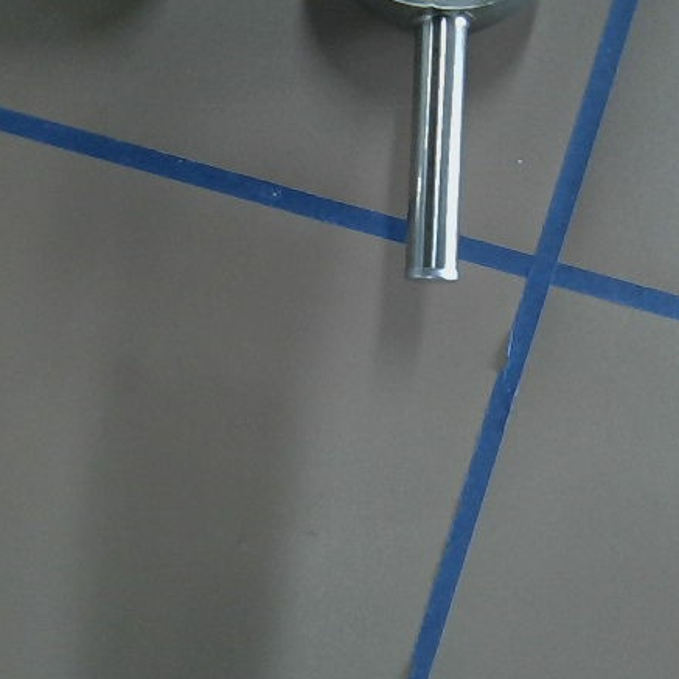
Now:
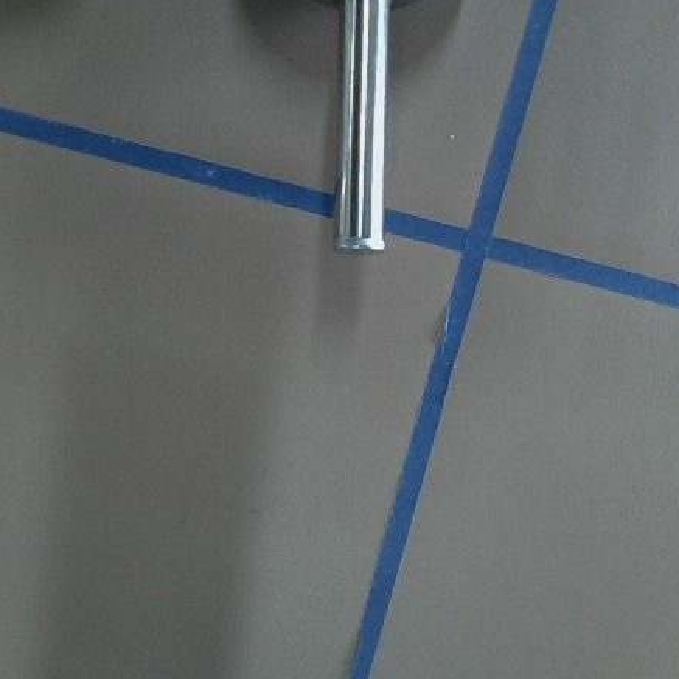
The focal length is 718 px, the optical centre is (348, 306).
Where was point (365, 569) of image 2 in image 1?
[421, 594]
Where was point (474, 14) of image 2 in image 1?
[545, 38]
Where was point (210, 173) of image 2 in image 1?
[275, 194]
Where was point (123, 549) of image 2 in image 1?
[180, 567]
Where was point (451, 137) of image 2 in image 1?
[518, 162]
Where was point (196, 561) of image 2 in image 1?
[252, 581]
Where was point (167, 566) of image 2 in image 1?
[223, 585]
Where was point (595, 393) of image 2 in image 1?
[659, 423]
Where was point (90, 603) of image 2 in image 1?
[146, 620]
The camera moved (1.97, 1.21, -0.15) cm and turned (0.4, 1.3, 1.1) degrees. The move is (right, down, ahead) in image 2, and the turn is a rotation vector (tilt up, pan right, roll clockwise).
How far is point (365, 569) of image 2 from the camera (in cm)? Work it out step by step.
Same point in image 1: (421, 594)
Lens distortion: small
Corrected for the turn = (421, 594) rotated by (-0.4, -1.3, -1.1) degrees = (410, 598)
Shift in x = 410 - 365 = 45 px
Pixels from centre = 410 - 348 = 62 px
Depth = (focal length * move right - pixels from centre * move ahead) / shift = (718 * 1.97 - 62 * (-0.15)) / 45 = (1414.46 - (-9.3)) / 45 = 1423.76 / 45 = 31.6 cm
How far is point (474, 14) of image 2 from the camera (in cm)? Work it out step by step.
Same point in image 1: (545, 38)
Lens distortion: small
Corrected for the turn = (545, 38) rotated by (-0.4, -1.3, -1.1) degrees = (522, 42)
Shift in x = 522 - 474 = 48 px
Pixels from centre = 522 - 348 = 174 px
Depth = (focal length * move right - pixels from centre * move ahead) / shift = (718 * 1.97 - 174 * (-0.15)) / 48 = (1414.46 - (-26.1)) / 48 = 1440.56 / 48 = 30.0 cm
